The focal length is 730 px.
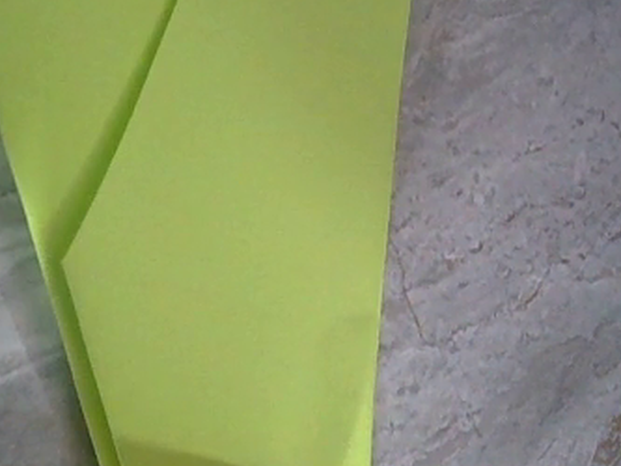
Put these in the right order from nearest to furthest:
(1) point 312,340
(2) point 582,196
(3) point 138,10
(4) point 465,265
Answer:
(3) point 138,10 < (1) point 312,340 < (4) point 465,265 < (2) point 582,196

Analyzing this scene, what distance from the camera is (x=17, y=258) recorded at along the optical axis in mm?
68

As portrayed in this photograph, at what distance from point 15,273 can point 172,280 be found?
0.016 metres

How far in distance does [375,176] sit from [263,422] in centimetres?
3.5

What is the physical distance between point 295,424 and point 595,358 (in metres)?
0.090

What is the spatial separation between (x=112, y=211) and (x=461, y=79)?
0.066 meters

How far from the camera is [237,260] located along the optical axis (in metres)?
0.081

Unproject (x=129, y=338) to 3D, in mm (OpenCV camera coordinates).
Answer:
(-18, 11, 73)

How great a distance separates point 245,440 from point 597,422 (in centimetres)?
10.3

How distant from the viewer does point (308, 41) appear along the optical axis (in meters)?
0.086

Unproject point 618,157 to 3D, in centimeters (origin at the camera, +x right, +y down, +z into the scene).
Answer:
(6.4, -1.6, 15.6)

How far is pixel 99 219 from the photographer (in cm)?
7.0

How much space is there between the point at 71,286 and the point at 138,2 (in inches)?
1.09

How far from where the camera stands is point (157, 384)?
0.249 ft

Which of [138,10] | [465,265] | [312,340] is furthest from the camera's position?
[465,265]

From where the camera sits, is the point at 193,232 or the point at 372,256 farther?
the point at 372,256

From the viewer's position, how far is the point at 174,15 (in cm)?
7.3

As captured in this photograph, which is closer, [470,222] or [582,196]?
[470,222]

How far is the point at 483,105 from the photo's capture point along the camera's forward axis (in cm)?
12.0

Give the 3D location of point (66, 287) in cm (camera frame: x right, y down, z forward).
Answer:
(-2.4, 0.5, 7.0)

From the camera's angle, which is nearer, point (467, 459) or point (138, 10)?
point (138, 10)

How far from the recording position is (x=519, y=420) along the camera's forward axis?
135mm

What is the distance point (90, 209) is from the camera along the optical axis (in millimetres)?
69
